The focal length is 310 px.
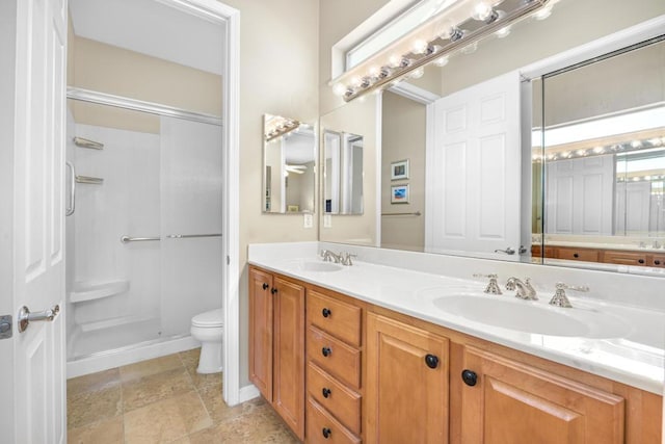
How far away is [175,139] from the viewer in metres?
2.72

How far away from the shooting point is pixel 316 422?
1.33 meters

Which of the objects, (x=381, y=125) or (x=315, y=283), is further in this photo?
(x=381, y=125)

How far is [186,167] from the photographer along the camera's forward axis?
2.80 metres

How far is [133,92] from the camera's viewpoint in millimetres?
2568

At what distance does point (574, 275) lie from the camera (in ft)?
3.48

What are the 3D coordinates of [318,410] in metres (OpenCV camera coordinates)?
(-0.06, 0.81, 1.32)

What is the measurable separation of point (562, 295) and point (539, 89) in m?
0.80

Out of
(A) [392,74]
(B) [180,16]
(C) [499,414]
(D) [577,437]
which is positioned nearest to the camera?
(D) [577,437]

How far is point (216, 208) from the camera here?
2.96 m

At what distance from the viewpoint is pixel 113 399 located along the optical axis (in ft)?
6.31

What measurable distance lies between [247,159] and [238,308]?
3.05ft

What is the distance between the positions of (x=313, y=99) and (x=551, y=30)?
1.47 m

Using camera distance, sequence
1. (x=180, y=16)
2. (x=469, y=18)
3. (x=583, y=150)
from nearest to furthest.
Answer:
1. (x=583, y=150)
2. (x=469, y=18)
3. (x=180, y=16)

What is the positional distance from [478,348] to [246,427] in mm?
1472

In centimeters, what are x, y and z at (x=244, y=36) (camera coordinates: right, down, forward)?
(-55, -116, 192)

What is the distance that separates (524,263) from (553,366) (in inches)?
25.1

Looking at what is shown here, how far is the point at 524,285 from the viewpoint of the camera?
3.55ft

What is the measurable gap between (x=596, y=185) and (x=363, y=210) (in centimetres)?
119

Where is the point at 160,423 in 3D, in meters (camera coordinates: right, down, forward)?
(-0.96, 1.12, 1.71)

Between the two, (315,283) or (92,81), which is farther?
(92,81)

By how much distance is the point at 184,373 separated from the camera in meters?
2.26

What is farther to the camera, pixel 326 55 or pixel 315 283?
pixel 326 55
